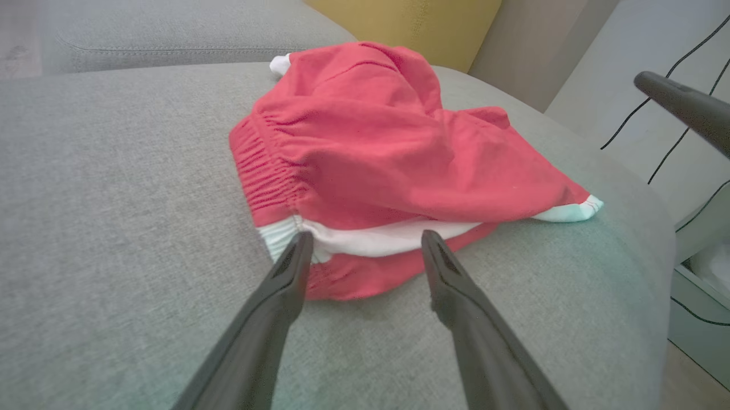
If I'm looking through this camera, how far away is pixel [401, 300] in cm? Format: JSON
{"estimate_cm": 13.8}

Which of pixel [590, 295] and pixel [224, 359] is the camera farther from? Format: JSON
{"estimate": "pixel [590, 295]"}

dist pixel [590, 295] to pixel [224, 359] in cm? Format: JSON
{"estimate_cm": 23.1}

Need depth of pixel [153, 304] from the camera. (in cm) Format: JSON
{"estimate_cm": 10.4}

